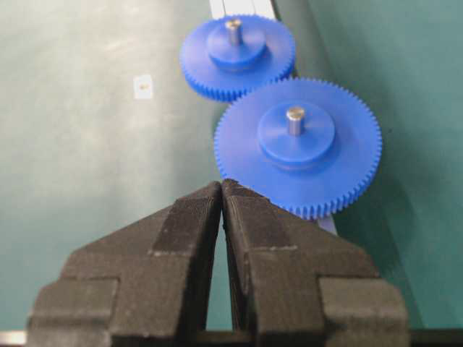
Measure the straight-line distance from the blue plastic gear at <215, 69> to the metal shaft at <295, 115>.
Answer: They're about 10.2 centimetres apart.
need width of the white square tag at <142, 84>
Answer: It's about 1.8 centimetres across.
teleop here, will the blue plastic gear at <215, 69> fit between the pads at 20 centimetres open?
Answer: yes
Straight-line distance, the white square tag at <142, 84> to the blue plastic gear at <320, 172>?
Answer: 22.1 centimetres or so.
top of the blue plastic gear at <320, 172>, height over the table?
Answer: Its top is 6.1 centimetres up.
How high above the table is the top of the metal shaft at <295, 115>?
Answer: Its top is 8.0 centimetres up.
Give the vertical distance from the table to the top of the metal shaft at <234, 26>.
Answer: Its top is 8.0 centimetres up.
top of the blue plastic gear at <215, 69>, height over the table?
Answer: Its top is 6.5 centimetres up.
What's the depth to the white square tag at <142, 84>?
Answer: 46.2 centimetres, roughly.
